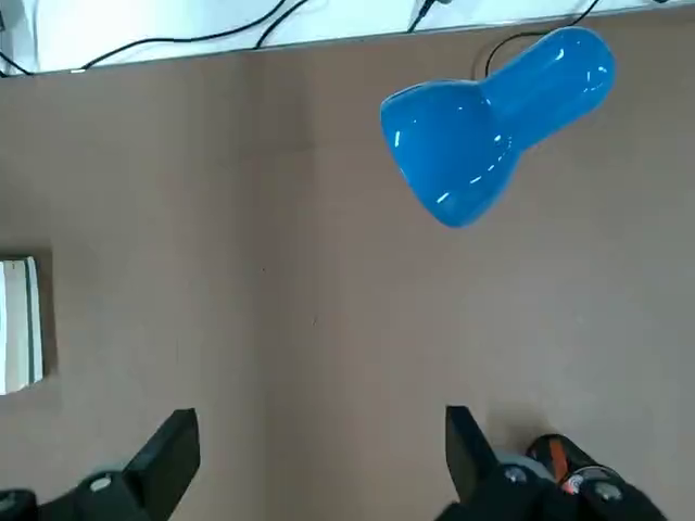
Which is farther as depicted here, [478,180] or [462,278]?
[462,278]

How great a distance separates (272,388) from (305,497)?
16.0 cm

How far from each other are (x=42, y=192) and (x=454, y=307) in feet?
1.92

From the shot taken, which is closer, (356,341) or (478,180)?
(478,180)

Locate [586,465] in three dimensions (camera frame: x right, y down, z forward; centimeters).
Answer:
(29.5, 25.1, 51.6)

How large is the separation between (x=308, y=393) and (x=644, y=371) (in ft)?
1.53

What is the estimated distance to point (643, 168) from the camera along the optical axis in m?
0.57

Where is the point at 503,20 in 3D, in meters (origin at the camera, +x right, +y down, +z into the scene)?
(0.213, -0.336, 0.577)

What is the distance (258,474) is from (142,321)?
0.27 meters

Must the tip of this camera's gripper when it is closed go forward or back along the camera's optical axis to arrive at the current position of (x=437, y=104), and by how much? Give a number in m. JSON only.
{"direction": "forward", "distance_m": 0.111}

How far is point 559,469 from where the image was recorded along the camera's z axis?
1.720ft

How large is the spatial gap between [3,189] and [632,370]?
2.957 feet

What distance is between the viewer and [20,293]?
546 millimetres

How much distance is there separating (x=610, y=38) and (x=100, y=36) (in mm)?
701

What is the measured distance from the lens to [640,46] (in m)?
0.57

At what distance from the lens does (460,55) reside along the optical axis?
570mm

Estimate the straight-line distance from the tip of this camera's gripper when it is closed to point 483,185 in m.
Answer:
0.19

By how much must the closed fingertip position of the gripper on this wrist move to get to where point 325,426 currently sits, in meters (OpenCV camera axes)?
(-0.024, 0.171, 0.421)

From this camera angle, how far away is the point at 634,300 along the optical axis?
22.67 inches

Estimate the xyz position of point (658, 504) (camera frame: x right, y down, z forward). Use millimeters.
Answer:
(429, 336, 581)

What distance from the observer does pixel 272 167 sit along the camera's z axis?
57.1 cm

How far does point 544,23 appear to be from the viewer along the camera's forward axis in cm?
57.3

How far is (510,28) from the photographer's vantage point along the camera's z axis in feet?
1.87

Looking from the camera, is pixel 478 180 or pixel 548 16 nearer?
pixel 478 180

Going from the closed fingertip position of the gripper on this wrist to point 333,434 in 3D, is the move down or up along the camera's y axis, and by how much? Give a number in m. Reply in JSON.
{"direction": "down", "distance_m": 0.183}
